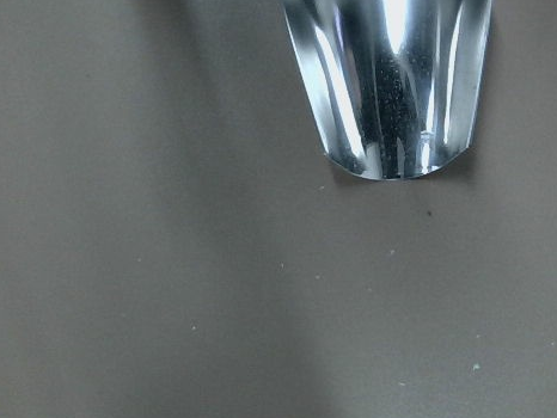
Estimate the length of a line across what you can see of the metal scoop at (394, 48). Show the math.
True size ~ 8.8 cm
Opposite edges: (294, 48), (485, 48)
Size in pixels = 485 - 294 = 191 px
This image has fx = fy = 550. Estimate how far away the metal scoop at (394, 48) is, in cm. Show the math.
Depth = focal length * true size / size in pixels = 550 * 8.8 / 191 = 25.3 cm
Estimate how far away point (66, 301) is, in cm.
28.1
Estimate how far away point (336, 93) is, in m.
0.26
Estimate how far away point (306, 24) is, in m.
0.26
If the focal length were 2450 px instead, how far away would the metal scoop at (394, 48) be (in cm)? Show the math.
Depth = focal length * true size / size in pixels = 2450 * 8.8 / 191 = 112.9 cm
